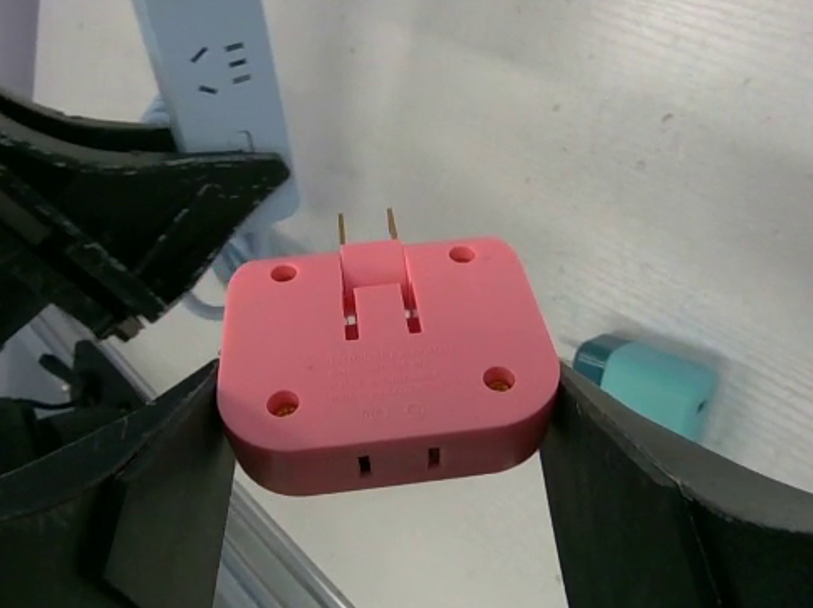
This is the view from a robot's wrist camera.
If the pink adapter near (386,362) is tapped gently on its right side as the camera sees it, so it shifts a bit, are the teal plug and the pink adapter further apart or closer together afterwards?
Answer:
further apart
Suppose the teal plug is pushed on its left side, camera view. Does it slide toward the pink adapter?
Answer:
no
